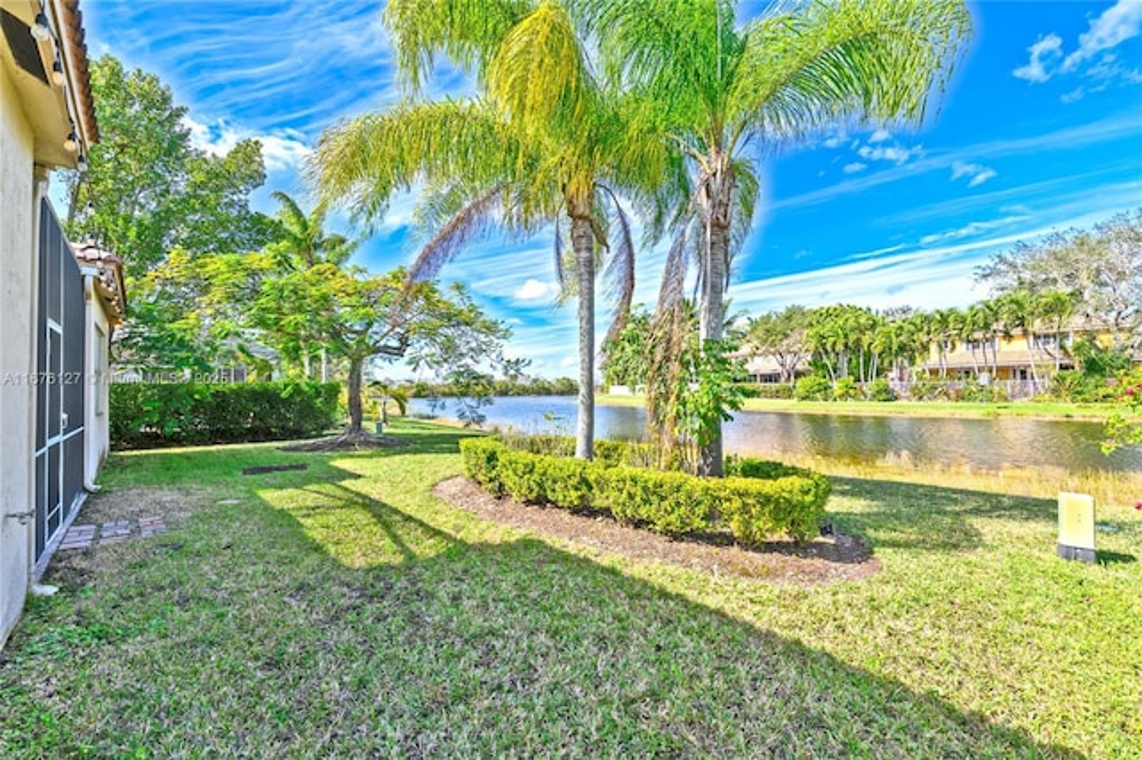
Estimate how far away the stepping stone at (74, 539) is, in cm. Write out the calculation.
Edges: (58, 550), (96, 525)
Physical size ≈ 44.3 cm
Size in the image = √((96 − 58)² + (550 − 525)²) = 45 px
Focal length ≈ 520 px
Distance from the camera = focal length × physical size / size in the image = 520 × 44.3 / 45 = 511.9 cm
